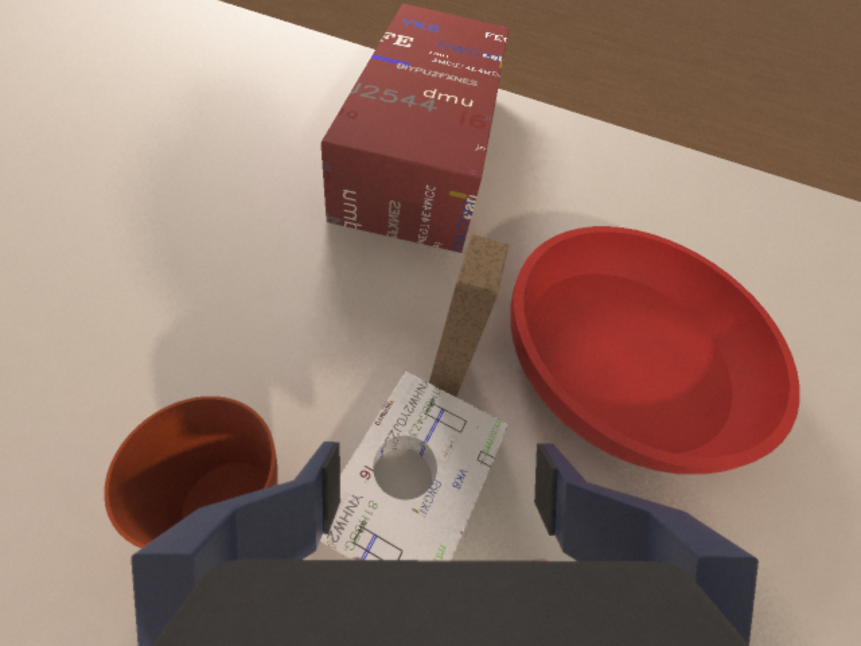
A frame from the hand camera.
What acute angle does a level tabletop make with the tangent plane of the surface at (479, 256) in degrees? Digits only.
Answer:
0
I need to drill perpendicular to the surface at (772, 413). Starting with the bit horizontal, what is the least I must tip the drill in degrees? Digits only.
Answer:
8
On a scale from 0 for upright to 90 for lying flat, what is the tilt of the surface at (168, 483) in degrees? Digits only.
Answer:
9
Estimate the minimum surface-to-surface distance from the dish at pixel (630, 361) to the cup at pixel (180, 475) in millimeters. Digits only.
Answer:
115
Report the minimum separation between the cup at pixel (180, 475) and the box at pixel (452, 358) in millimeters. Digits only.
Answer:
75
